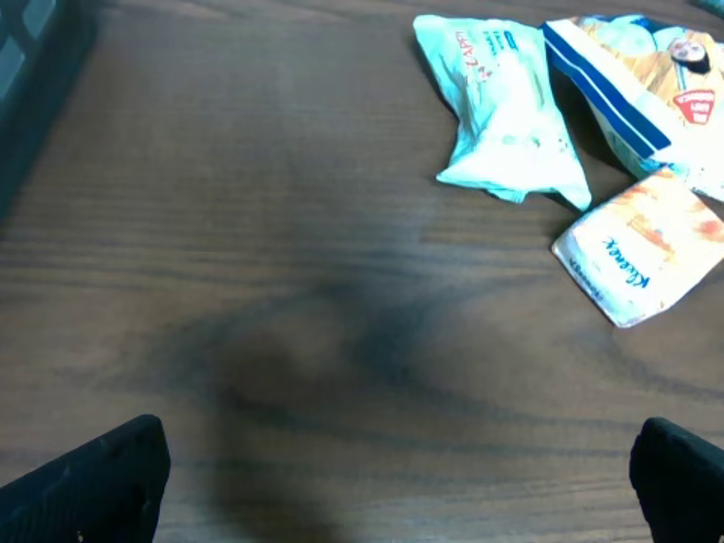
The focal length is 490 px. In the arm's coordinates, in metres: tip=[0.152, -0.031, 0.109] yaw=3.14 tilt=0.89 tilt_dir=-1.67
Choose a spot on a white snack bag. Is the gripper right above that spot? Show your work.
White snack bag: pixel (515, 156)
Going straight down, the gripper lands at: (359, 473)
Offset right in the picture: about 0.072 m
Offset up in the picture: about 0.149 m
Picture right, in the arm's axes = (cos(yaw), sin(yaw)) = (cos(3.14), sin(3.14)) = (-1.000, 0.002)
Picture up, in the arm's axes = (-sin(yaw), cos(yaw)) = (-0.002, -1.000)
Move = offset right * picture right + offset up * picture up = 0.072 * (-1.000, 0.002) + 0.149 * (-0.002, -1.000) = (-0.072, -0.149) m
Goal = tip + move = (0.152, -0.031) + (-0.072, -0.149) = (0.080, -0.180) m
Length of the move = sqrt((-0.072)^2 + (-0.149)^2) = 0.165 m
Lined up (within 0.02 m)? 0.165 >= 0.02, so no
